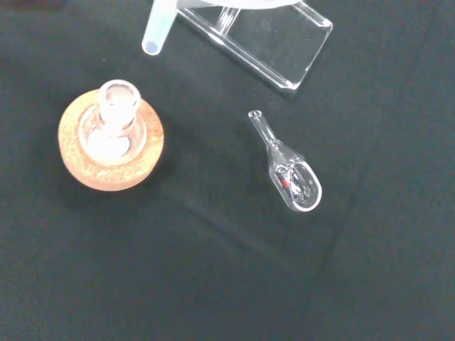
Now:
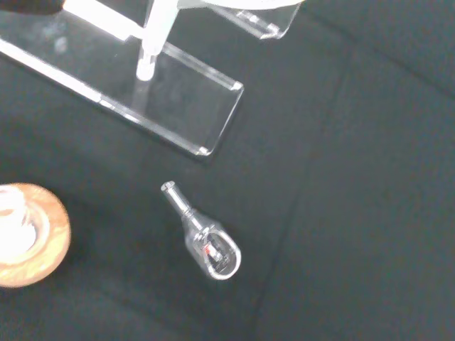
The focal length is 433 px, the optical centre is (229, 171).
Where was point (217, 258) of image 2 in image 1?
[298, 190]
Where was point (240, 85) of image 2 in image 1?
[329, 23]
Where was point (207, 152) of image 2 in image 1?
[293, 86]
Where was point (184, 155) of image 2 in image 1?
[269, 87]
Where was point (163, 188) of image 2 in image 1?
[249, 116]
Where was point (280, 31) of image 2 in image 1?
out of view
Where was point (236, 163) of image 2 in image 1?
[319, 101]
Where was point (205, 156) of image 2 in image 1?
[290, 90]
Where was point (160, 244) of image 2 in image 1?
[242, 170]
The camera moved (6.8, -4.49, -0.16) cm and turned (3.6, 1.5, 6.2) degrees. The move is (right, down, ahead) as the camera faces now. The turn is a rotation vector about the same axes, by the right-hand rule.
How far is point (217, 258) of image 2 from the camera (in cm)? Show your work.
Same point in image 1: (298, 190)
Lens distortion: small
With the camera's turn undone = (298, 190) rotated by (-3.6, -1.5, -6.2) degrees = (290, 210)
Disparity in x = 290 - 217 = 73 px
Pixels from centre = 290 - 229 = 61 px
Depth = (focal length * move right - pixels from centre * move ahead) / disparity = (433 * 6.8 - 61 * (-0.16)) / 73 = (2944.4 - (-9.76)) / 73 = 2954.16 / 73 = 40.5 cm
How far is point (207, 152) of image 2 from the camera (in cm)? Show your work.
Same point in image 1: (293, 86)
Lens distortion: small
With the camera's turn undone = (293, 86) rotated by (-3.6, -1.5, -6.2) degrees = (273, 108)
Disparity in x = 273 - 207 = 66 px
Pixels from centre = 273 - 229 = 44 px
Depth = (focal length * move right - pixels from centre * move ahead) / disparity = (433 * 6.8 - 44 * (-0.16)) / 66 = (2944.4 - (-7.04)) / 66 = 2951.44 / 66 = 44.7 cm
